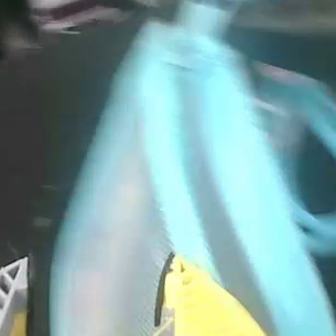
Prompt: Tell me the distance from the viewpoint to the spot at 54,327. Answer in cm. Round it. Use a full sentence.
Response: From the lens, the spot at 54,327 is about 34 centimeters away.

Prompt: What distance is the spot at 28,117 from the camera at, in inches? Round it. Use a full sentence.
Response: In this image, the depth of the spot at 28,117 is roughly 20 inches.

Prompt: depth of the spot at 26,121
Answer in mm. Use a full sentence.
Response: The spot at 26,121 lies at roughly 496 millimeters from the camera.

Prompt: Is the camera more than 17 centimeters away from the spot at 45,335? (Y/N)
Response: Y

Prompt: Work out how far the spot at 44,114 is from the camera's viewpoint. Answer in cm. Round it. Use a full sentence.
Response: In camera coordinates, the spot at 44,114 has a depth of 50 centimeters.

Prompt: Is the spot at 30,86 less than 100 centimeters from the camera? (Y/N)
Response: Y

